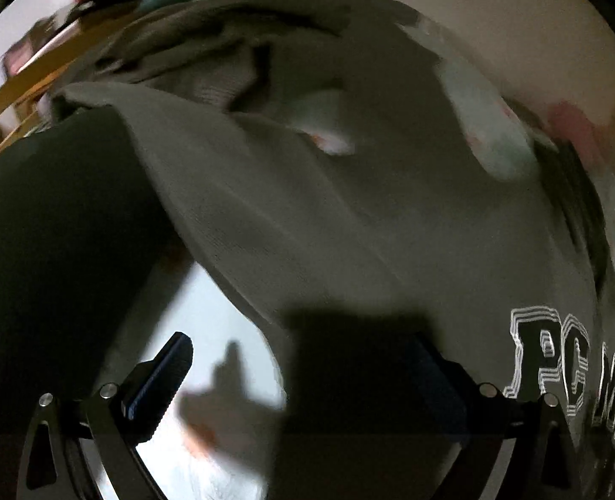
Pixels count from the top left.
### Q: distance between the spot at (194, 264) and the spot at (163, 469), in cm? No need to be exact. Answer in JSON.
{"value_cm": 13}

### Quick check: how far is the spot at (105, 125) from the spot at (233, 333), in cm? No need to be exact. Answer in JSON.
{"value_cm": 15}

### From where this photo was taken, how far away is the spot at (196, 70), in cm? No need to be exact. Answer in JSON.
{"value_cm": 25}

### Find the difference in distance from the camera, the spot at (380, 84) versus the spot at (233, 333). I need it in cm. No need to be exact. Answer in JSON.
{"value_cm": 10}

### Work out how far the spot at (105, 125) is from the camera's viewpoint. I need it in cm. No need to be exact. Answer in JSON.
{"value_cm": 11}

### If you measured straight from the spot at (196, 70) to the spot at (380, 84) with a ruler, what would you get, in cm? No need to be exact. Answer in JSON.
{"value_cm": 22}

